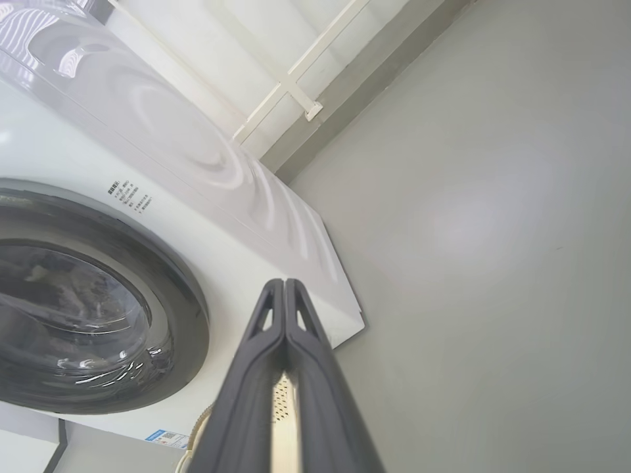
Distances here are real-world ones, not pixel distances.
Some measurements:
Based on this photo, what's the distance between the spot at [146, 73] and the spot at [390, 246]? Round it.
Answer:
0.61 metres
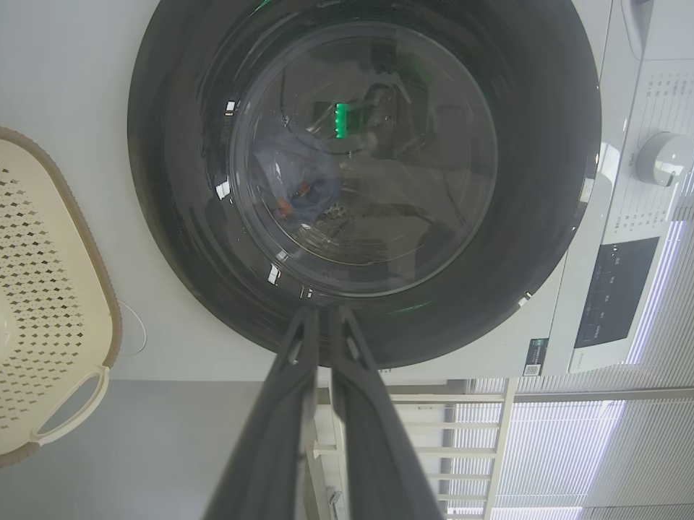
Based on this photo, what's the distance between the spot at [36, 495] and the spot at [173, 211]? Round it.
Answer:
0.44 metres
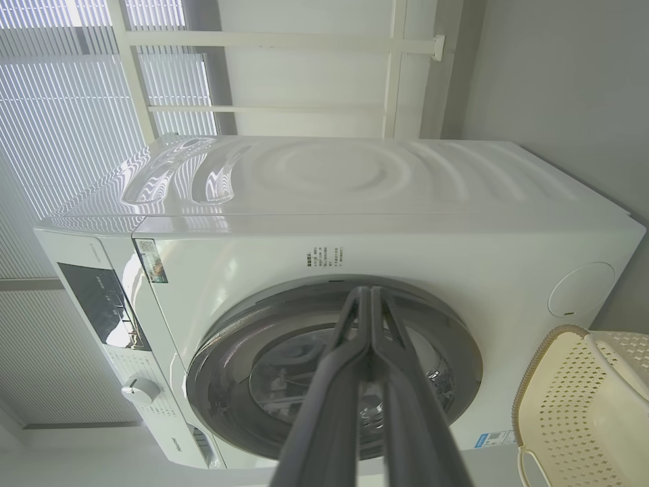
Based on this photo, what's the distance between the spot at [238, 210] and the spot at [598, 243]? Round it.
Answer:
0.49 metres
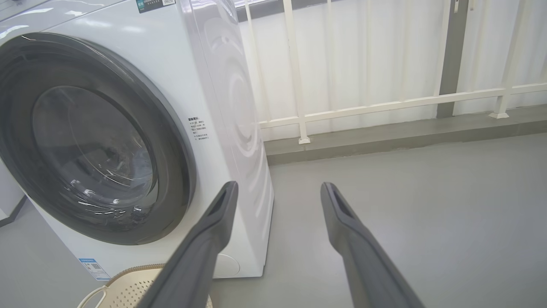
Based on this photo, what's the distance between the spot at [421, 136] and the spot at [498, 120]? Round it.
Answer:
0.48 metres
